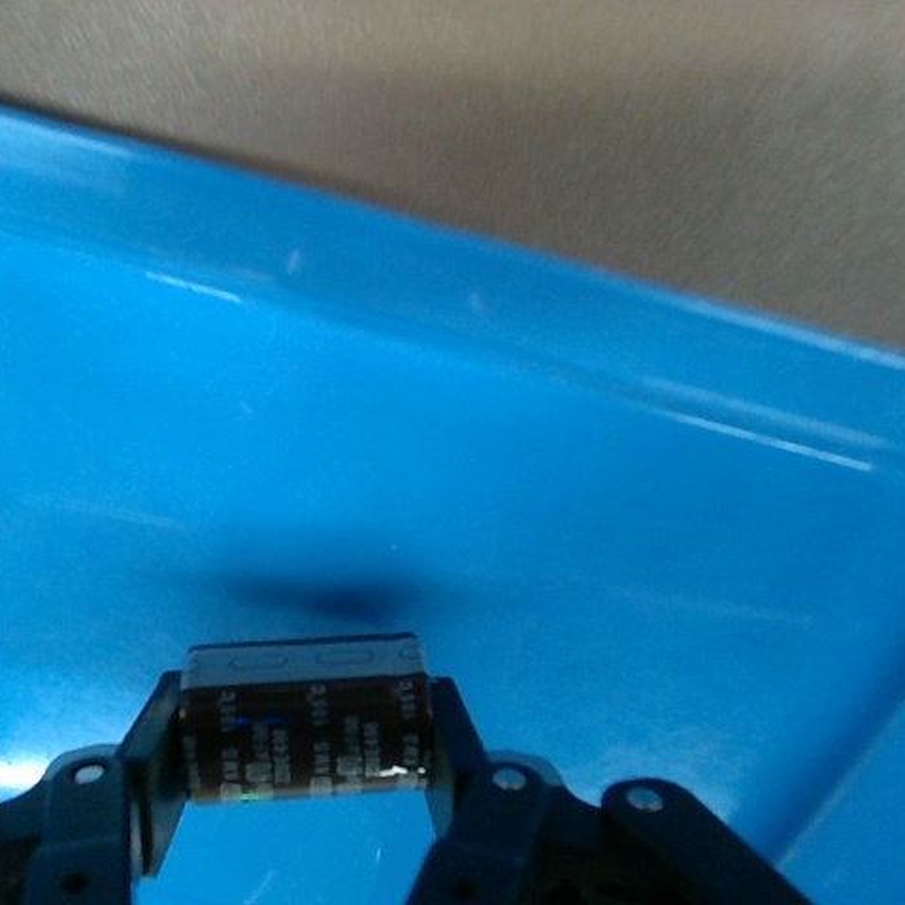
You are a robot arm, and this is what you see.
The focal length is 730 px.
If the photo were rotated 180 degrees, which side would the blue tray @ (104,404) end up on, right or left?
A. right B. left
A
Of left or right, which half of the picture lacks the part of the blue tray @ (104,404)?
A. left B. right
B
